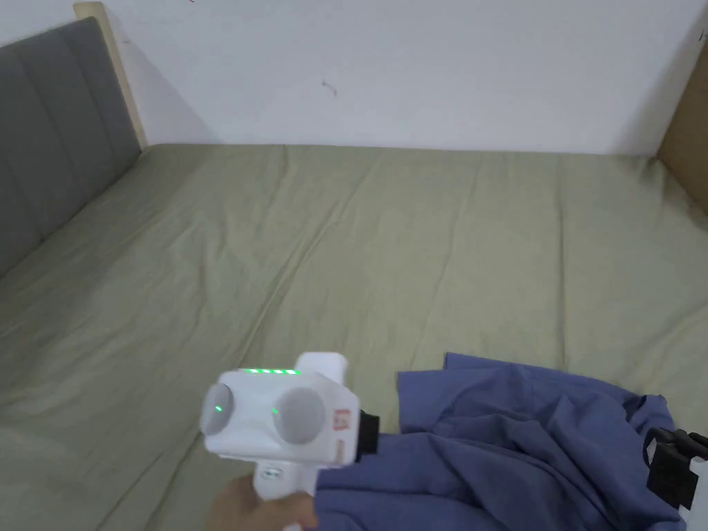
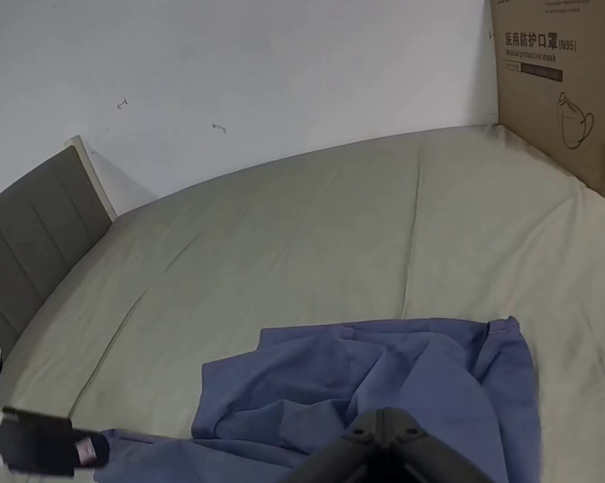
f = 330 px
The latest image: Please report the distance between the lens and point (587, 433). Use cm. about 16.4 centimetres
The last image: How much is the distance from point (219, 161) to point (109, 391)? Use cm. about 86.9 centimetres
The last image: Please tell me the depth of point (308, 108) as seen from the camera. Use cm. about 100.1 centimetres
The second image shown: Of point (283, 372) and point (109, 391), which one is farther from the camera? point (109, 391)
